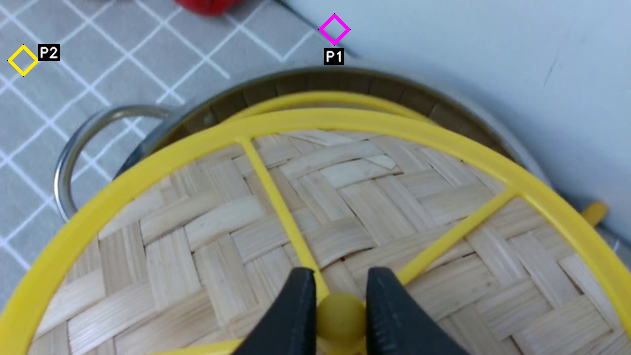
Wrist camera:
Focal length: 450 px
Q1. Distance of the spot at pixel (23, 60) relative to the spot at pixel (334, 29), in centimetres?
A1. 24.8

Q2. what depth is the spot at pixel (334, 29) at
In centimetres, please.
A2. 37.1

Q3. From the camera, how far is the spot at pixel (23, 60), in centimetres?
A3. 35.3

